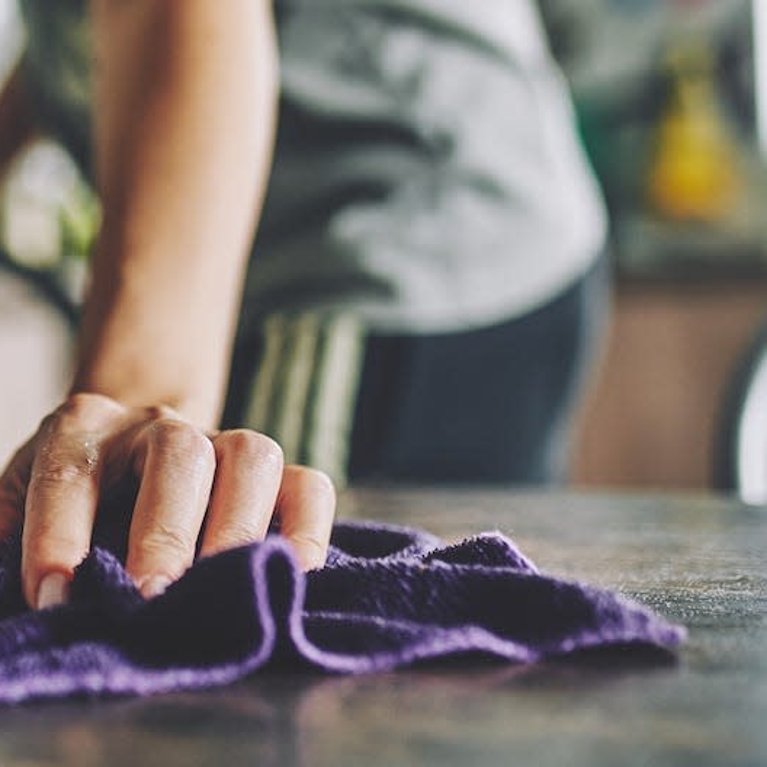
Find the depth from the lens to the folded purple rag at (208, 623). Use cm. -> 64.8 centimetres, roughly.
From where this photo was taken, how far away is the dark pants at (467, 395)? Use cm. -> 127.2 centimetres from the camera.
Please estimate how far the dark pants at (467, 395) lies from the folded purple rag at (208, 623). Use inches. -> I'd say 25.4 inches.
